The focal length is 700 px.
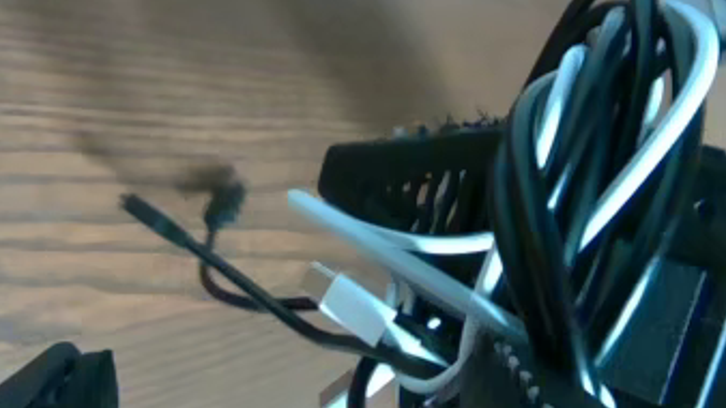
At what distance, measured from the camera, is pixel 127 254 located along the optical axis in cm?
29.4

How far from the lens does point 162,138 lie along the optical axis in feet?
1.022

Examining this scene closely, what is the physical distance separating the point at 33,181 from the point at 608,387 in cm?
22.0

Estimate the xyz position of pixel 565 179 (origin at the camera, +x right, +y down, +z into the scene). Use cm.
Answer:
(3.2, -0.4, 11.5)

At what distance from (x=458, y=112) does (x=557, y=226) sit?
40.9 centimetres

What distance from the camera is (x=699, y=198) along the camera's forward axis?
127mm

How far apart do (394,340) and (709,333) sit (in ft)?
0.194

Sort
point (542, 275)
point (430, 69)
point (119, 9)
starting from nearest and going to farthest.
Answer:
point (542, 275), point (119, 9), point (430, 69)

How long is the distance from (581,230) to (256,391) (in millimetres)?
262

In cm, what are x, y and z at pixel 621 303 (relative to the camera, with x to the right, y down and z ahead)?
(4.4, 1.7, 12.6)

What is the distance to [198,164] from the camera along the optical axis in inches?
12.89

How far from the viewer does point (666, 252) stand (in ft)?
0.425

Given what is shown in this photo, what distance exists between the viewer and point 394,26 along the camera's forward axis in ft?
1.513

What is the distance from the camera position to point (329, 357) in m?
0.388

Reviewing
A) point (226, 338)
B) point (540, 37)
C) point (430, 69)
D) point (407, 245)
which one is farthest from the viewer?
point (540, 37)

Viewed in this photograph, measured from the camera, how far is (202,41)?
1.093 feet

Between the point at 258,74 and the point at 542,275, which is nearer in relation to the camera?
the point at 542,275

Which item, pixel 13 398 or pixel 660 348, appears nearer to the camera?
pixel 13 398

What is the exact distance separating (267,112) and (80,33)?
11.1 cm

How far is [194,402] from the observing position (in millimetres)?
317

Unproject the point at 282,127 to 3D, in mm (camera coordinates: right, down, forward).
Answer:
(-44, -41, 372)

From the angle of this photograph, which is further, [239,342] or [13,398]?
[239,342]
